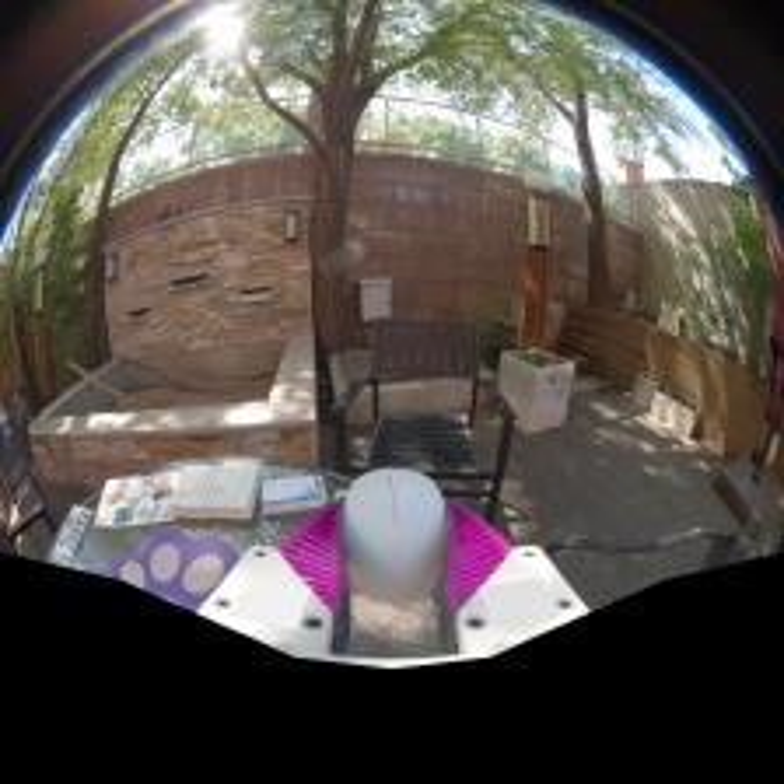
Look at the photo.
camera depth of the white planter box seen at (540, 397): 200.7 cm
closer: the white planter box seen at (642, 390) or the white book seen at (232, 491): the white book
